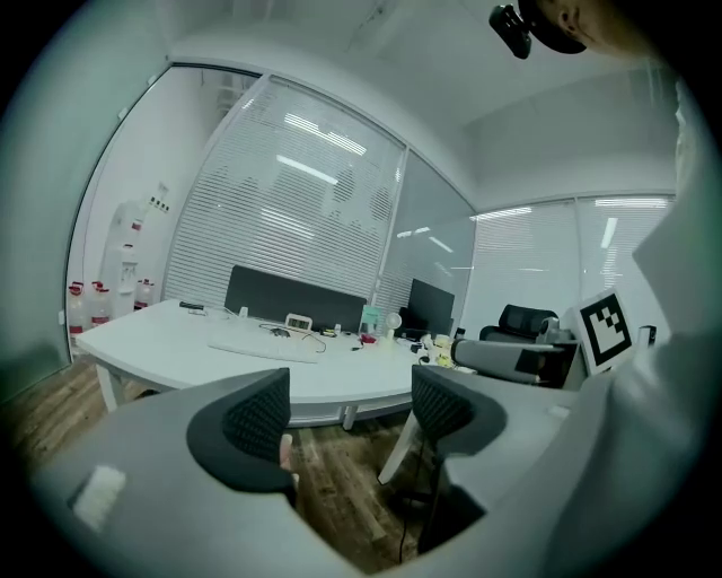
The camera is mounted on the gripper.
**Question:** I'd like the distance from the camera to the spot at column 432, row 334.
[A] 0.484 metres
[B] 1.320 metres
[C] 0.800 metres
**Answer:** [B] 1.320 metres

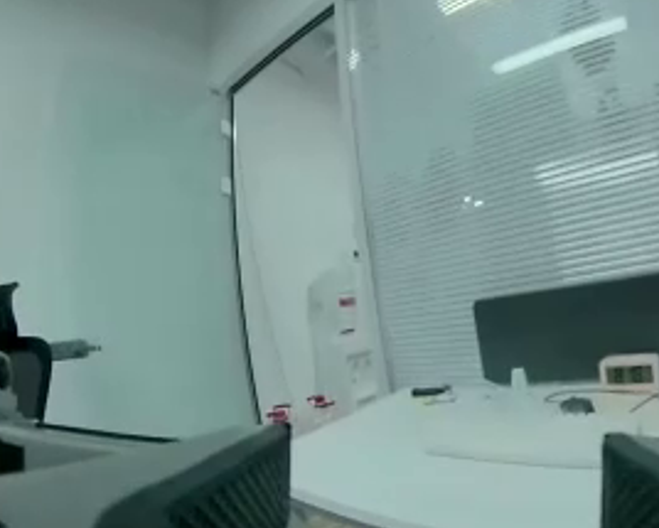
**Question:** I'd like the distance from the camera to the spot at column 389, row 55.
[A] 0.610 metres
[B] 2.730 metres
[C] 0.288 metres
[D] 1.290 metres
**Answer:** [D] 1.290 metres

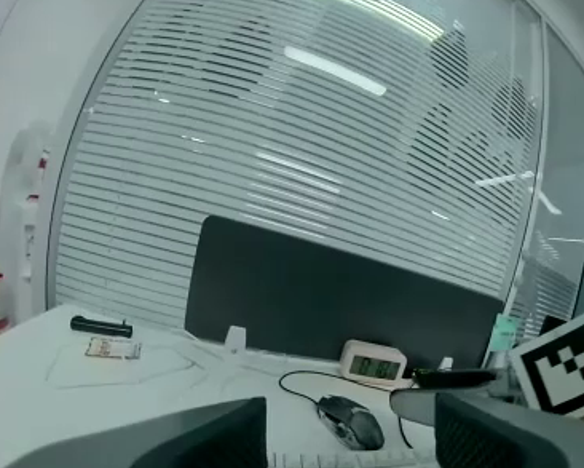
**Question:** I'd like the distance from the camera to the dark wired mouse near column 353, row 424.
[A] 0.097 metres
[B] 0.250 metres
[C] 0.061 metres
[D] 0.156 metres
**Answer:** [B] 0.250 metres

